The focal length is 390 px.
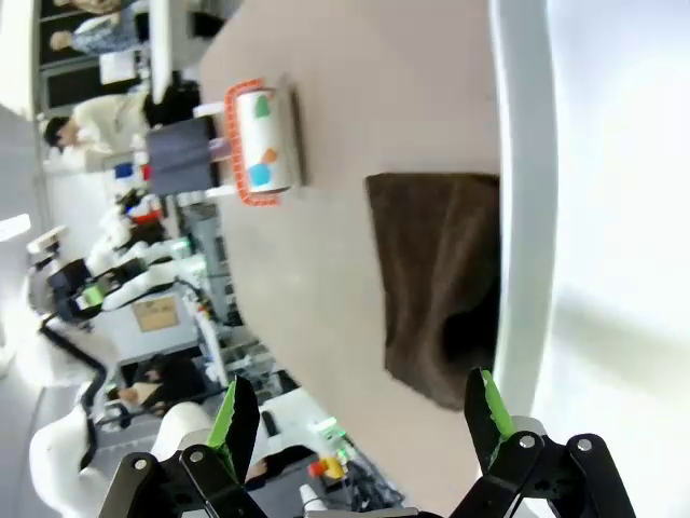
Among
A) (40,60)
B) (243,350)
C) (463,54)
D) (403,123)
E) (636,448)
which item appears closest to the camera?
(636,448)

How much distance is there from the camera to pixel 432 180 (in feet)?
0.754

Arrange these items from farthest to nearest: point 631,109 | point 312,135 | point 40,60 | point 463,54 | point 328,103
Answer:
point 40,60 > point 312,135 > point 328,103 > point 463,54 > point 631,109

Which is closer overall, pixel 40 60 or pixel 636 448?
pixel 636 448

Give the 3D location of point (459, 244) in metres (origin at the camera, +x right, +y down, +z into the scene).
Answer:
(0.063, -0.012, 0.209)

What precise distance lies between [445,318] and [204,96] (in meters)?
0.748

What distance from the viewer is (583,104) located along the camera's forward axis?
140 mm

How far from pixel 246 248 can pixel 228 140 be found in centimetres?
32.6

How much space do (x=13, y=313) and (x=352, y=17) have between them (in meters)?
3.992

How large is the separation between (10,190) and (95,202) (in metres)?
1.710

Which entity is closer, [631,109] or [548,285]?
[631,109]

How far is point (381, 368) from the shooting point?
0.369 metres

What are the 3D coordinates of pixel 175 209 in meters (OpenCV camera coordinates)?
(-0.972, -0.328, 2.100)

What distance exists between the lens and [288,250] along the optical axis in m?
0.510

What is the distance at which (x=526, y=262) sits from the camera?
6.90 inches

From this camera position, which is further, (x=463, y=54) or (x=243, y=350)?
(x=243, y=350)

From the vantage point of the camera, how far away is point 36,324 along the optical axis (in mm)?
463

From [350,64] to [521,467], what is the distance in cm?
29.7

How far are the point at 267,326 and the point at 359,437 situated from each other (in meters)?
0.307

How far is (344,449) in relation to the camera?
2.589 ft

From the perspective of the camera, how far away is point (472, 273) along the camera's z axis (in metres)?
0.205

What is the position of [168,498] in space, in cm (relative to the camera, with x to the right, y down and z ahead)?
(-4.7, 6.2, 8.5)

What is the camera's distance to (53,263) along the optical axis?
494 mm
